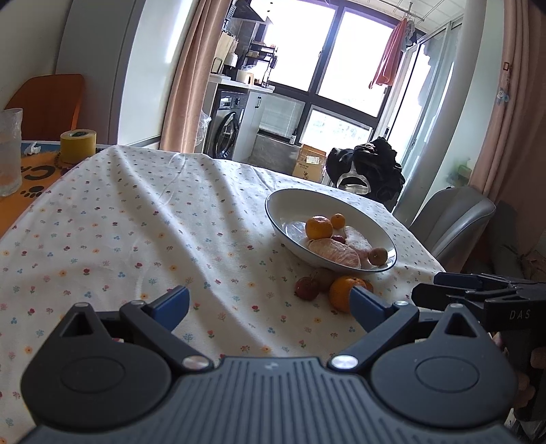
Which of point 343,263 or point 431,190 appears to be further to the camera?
point 431,190

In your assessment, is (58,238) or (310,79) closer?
(58,238)

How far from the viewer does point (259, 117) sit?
2580 millimetres

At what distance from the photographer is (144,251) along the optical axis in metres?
0.247

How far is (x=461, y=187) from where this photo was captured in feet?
3.410

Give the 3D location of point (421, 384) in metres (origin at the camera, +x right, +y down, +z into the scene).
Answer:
(0.035, 0.036, 0.043)

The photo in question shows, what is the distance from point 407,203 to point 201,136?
131.9 cm

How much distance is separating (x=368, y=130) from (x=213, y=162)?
8.529ft

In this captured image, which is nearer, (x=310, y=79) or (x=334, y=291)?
(x=334, y=291)

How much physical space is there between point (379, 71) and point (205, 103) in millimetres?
1503

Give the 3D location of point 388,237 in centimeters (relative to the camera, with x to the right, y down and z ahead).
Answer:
(18.8, 1.5, 37.3)

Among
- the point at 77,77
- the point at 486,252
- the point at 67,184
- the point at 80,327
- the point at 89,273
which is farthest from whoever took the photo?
the point at 486,252

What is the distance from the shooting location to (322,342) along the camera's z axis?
0.220 meters

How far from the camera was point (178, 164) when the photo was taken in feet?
1.549

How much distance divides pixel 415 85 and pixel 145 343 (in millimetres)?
2449

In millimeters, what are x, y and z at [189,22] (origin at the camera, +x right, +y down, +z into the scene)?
(-375, -956, 850)

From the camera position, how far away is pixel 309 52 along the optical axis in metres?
2.353

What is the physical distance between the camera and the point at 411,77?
172.0 cm

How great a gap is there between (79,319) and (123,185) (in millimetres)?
319

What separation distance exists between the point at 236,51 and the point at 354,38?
52.16 inches

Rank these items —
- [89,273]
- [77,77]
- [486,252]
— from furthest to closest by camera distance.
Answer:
[486,252] → [77,77] → [89,273]

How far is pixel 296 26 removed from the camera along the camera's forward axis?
2227mm

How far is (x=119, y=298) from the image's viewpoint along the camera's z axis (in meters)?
0.190
